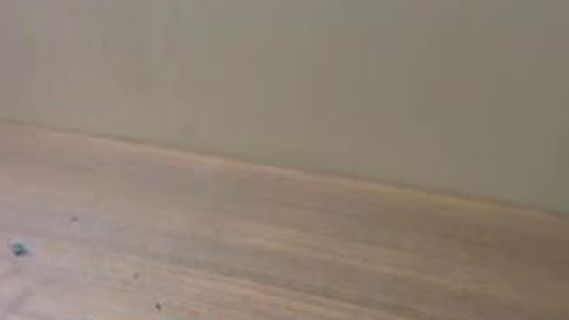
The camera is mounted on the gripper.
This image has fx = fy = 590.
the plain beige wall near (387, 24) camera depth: 59.6cm
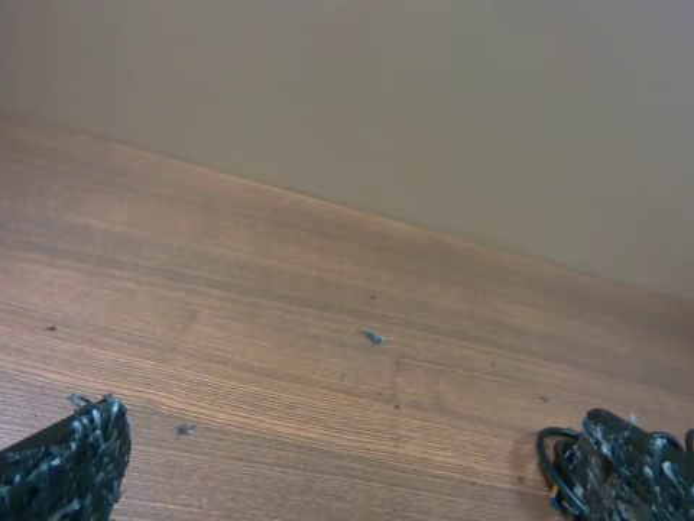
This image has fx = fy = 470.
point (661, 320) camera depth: 60.5cm
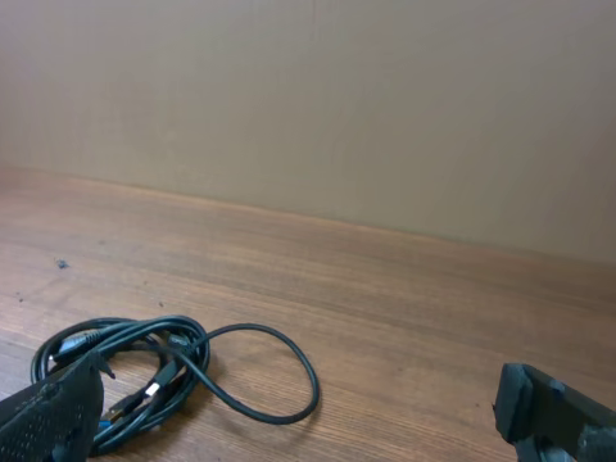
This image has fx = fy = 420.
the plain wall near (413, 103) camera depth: 55.7cm
